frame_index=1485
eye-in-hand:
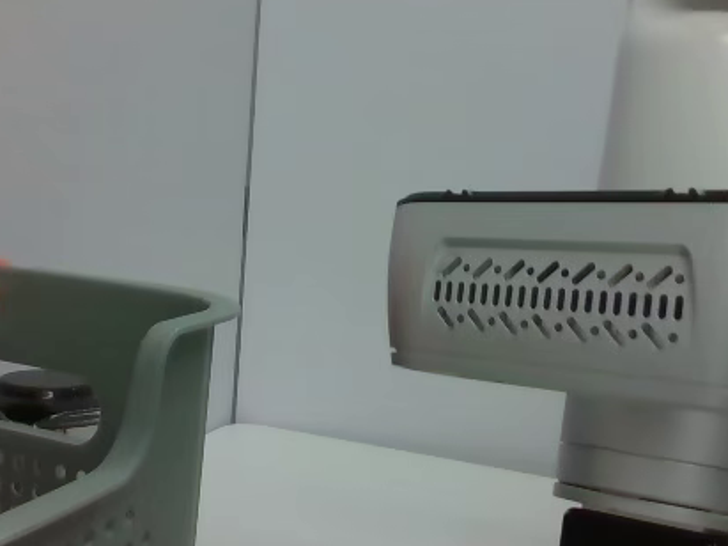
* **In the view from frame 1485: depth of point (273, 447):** 33.4 inches
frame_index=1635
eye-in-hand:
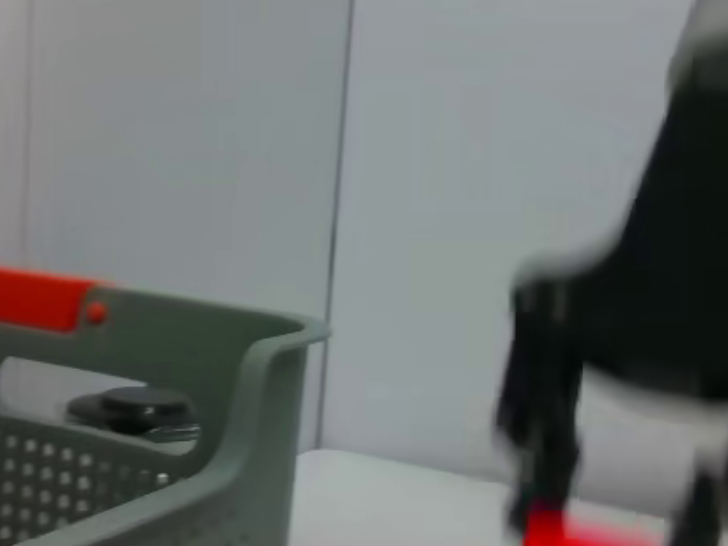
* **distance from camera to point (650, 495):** 33.7 inches
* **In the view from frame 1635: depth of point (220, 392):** 16.3 inches
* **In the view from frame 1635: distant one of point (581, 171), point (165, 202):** Point (581, 171)
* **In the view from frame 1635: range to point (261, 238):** 31.9 inches
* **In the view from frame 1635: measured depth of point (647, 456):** 33.7 inches
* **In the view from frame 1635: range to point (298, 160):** 33.4 inches
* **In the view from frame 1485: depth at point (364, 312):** 34.6 inches
